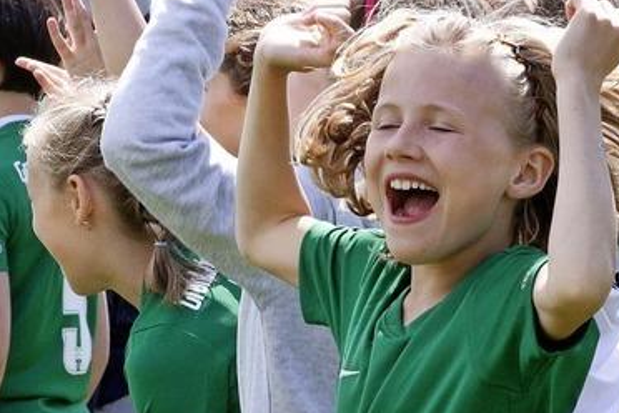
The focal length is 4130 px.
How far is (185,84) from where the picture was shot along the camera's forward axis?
6.60 m

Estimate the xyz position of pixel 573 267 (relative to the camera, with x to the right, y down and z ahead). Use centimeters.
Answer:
(34, 8, 538)

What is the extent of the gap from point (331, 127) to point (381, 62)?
29 centimetres

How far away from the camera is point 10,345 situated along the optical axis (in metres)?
9.56

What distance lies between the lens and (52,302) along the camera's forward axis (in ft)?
31.8

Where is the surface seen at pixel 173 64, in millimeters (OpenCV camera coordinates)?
(-215, -226, 6568)

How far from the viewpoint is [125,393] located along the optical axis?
11.2 meters

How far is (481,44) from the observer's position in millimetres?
6003

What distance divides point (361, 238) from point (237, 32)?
1.52m

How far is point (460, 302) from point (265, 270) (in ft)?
2.58

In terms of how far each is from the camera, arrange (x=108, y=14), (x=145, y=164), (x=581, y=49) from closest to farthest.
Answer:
1. (x=581, y=49)
2. (x=145, y=164)
3. (x=108, y=14)

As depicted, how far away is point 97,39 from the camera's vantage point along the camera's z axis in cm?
854

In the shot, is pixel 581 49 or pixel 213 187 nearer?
pixel 581 49

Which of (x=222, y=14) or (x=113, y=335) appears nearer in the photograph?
(x=222, y=14)

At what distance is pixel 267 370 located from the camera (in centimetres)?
679

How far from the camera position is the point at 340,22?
6359 millimetres

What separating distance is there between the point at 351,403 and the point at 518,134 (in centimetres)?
46

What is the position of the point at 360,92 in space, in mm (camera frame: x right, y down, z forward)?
(77, -172, 6249)

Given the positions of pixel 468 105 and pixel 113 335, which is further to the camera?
pixel 113 335

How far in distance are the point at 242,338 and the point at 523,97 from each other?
1272 millimetres

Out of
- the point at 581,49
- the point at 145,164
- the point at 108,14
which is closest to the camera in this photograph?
the point at 581,49

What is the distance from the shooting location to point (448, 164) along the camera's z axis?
5.78 meters

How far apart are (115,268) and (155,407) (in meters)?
0.79
